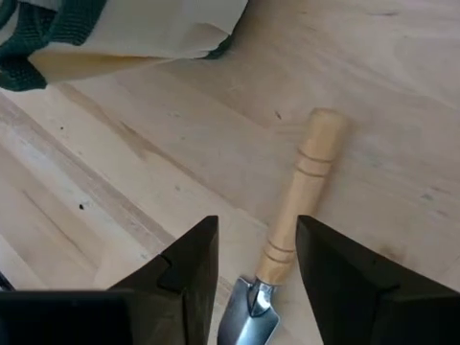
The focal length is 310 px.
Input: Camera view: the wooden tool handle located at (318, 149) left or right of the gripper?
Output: right
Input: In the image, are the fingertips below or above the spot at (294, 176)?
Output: below
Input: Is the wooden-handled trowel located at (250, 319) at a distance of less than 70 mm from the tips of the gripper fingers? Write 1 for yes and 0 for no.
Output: 0
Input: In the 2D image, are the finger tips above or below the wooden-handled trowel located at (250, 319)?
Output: above
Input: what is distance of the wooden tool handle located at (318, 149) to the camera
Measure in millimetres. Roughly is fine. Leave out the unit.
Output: 132
